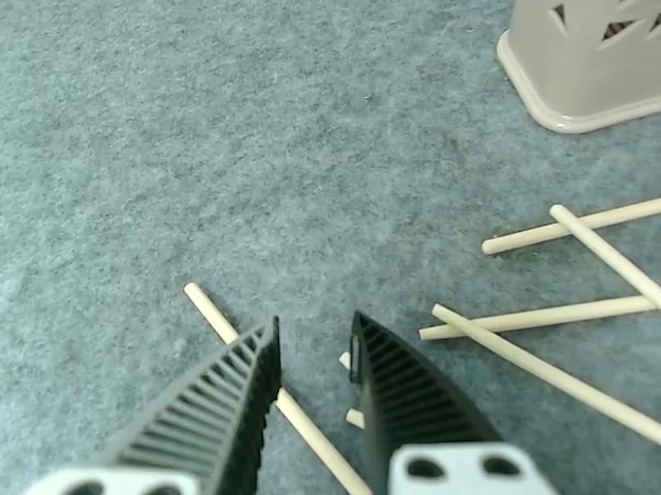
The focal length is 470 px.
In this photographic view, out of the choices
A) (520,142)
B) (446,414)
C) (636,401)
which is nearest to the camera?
(446,414)

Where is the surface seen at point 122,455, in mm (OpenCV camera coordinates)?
(-33, 36, 79)

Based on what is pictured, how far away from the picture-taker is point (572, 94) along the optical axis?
16.8 centimetres

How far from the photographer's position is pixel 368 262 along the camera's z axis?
167 mm

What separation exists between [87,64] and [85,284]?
0.390 feet

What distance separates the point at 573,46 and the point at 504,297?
0.278 ft

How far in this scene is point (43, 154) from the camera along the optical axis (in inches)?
8.25

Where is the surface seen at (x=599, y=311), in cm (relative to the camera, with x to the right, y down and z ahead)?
(8.7, 2.2, 14.7)

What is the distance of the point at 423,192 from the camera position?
17.6 centimetres

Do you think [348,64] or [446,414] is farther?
[348,64]

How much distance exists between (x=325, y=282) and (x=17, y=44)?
0.21 meters

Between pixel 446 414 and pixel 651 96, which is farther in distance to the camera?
pixel 651 96

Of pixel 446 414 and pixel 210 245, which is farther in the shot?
pixel 210 245

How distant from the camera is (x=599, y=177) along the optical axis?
0.553ft

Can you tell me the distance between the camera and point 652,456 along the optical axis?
0.437 feet

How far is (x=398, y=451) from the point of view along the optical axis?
0.08 m

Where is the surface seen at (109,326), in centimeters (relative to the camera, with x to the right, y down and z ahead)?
(-7.6, 3.1, 17.1)

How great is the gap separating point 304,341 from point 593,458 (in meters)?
0.09

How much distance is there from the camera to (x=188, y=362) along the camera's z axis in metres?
0.16

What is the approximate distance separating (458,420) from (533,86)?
14.4 cm

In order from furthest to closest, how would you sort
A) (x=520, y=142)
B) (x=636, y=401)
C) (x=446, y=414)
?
1. (x=520, y=142)
2. (x=636, y=401)
3. (x=446, y=414)

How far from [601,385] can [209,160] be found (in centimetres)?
16.2

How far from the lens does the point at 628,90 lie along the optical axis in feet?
0.55
